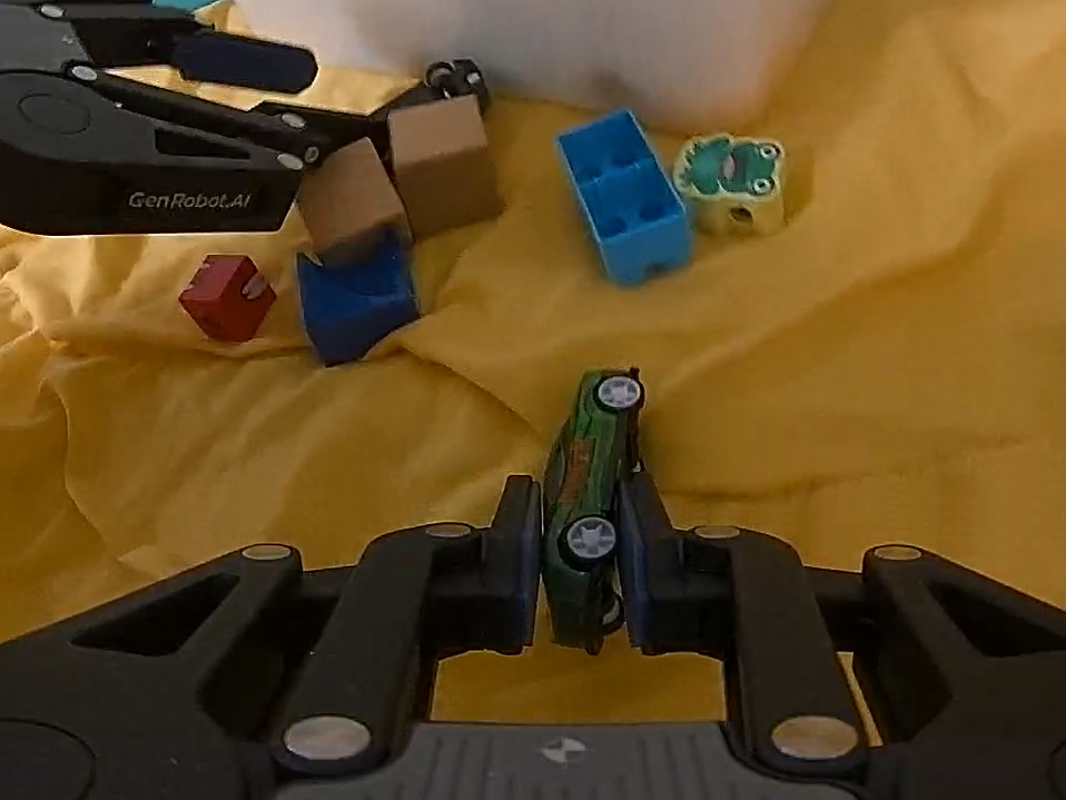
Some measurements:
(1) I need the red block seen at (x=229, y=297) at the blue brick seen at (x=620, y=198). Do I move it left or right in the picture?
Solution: right
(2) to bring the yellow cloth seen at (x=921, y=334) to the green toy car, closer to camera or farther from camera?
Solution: closer
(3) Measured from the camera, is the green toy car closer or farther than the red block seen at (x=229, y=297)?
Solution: closer
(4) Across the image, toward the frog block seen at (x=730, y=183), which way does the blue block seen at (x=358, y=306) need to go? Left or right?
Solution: right
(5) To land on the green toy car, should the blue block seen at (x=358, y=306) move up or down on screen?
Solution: down
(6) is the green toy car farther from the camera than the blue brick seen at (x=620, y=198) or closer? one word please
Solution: closer
